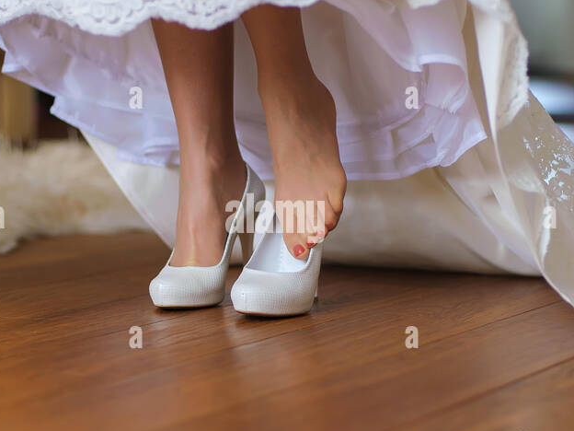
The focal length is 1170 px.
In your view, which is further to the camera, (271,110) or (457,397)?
(271,110)

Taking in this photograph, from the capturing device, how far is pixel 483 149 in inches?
52.8

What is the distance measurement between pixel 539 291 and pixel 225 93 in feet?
1.43

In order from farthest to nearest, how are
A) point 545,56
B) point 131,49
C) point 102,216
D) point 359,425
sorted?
point 545,56 → point 102,216 → point 131,49 → point 359,425

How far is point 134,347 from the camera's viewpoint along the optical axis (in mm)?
1141

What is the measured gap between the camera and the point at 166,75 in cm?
132

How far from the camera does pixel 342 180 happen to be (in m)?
1.26

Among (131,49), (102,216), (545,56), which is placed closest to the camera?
(131,49)

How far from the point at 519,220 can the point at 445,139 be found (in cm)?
13

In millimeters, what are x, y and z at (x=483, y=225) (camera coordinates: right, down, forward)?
(241, 12, 1441)

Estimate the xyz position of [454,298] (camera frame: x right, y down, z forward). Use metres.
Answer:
(0.19, 0.10, 1.36)

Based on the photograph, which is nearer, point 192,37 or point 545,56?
point 192,37

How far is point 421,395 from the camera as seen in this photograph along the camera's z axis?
3.13 feet

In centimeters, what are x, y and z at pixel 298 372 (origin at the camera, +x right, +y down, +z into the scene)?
(1, 14, 103)

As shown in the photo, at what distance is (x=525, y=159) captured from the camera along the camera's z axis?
1.27 m

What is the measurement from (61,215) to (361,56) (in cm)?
78

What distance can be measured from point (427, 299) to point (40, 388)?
1.70 ft

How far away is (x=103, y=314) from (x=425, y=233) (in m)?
0.42

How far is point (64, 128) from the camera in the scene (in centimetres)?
447

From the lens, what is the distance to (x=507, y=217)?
4.47 ft

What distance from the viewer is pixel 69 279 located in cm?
154

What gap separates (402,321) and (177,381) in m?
0.32

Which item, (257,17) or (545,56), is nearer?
(257,17)
